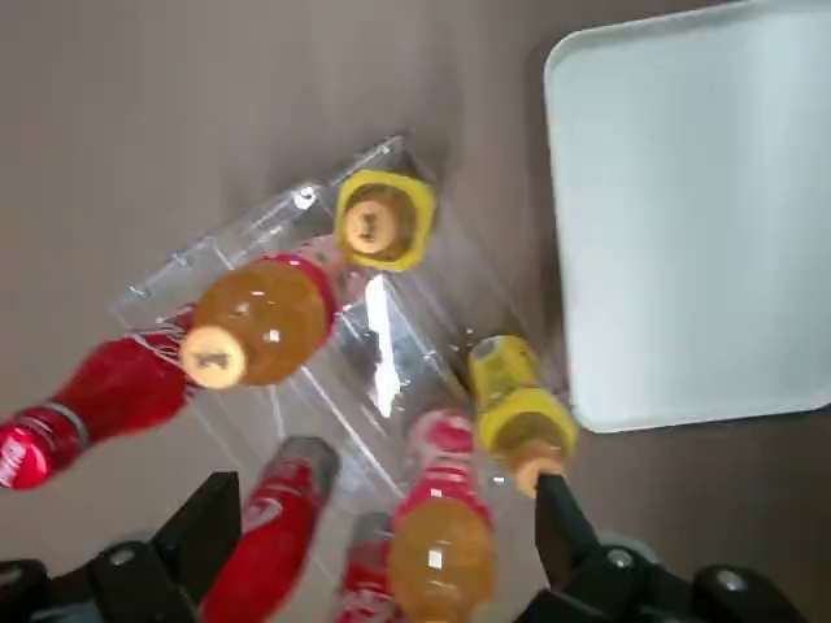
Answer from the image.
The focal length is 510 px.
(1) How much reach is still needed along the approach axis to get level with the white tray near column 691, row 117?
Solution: The white tray near column 691, row 117: 32.0 centimeters.
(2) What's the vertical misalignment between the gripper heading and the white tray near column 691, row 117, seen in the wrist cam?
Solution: Estimate: 19.2 centimeters up.
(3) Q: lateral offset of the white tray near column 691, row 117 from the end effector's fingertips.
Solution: Looks like 24.6 centimeters to the right.
